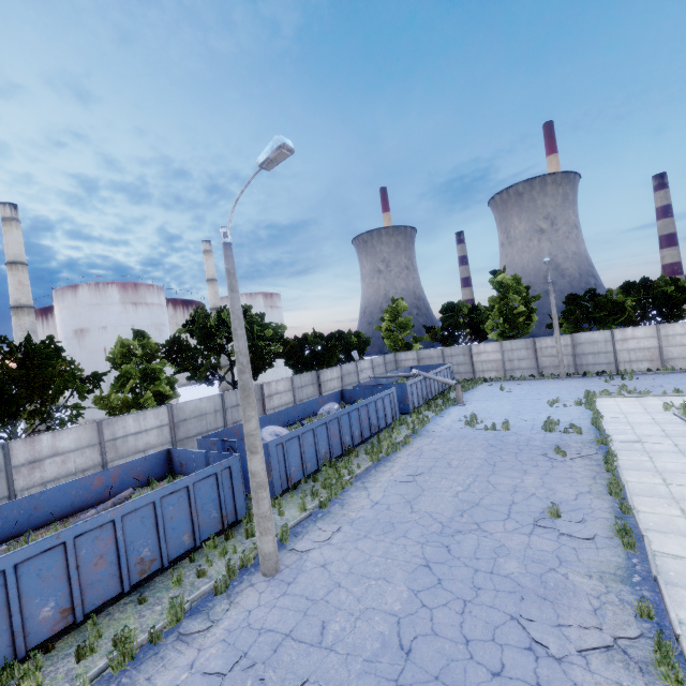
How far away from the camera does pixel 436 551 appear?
8797 mm

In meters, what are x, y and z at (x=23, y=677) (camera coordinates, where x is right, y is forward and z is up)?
(-5.87, 6.29, -6.14)

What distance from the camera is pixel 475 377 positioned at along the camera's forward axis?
35219 millimetres

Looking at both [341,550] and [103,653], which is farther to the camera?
[341,550]

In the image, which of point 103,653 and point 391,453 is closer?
point 103,653

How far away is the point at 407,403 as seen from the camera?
24.0 metres

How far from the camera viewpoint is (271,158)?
7.72 metres

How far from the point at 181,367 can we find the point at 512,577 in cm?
2598

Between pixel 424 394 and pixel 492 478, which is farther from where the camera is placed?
pixel 424 394

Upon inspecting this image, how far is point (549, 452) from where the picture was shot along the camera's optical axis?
1406 centimetres

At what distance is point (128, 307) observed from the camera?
44.2 m

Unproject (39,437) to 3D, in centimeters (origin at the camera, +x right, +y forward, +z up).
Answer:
(-1137, 1284, -355)

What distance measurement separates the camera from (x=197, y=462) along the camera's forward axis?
13.0 meters

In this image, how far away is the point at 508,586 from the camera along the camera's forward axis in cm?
730

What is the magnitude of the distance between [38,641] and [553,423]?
20.1 metres

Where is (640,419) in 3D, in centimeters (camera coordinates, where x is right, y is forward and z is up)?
(1450, 1672, -374)

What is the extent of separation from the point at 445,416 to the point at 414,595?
1586 cm

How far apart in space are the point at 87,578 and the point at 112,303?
43.5 m

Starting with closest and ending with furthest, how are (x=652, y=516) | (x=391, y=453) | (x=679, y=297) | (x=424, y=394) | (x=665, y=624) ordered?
1. (x=665, y=624)
2. (x=652, y=516)
3. (x=391, y=453)
4. (x=424, y=394)
5. (x=679, y=297)

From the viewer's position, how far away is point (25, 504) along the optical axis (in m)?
10.3

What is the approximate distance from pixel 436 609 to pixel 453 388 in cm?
2553

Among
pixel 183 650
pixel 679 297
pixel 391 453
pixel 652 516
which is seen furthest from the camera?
pixel 679 297

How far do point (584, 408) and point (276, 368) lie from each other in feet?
173
